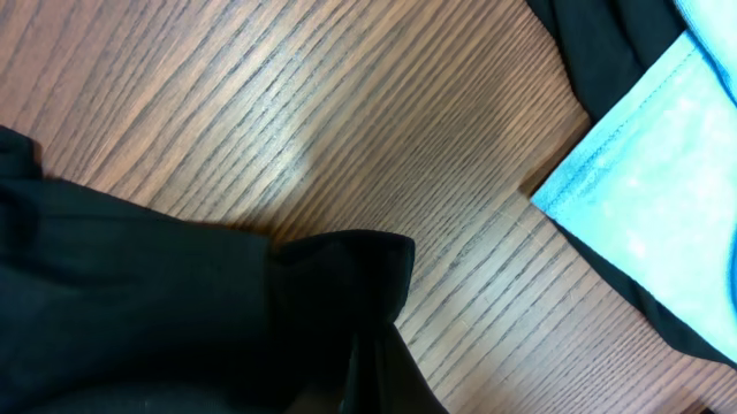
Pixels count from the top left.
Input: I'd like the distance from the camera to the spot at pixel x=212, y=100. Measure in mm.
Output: Roughly 176 millimetres.
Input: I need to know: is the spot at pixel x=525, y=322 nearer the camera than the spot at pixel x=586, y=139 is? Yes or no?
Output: No.
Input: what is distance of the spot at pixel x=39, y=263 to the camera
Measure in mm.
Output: Somewhere near 190 millimetres.
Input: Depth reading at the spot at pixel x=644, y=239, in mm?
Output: It's about 184 millimetres away.
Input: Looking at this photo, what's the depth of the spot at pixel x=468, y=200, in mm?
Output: Approximately 194 millimetres.
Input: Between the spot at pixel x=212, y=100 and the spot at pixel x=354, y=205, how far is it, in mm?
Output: About 84 millimetres.
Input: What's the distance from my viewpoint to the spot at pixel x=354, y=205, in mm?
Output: Close to 191 millimetres.
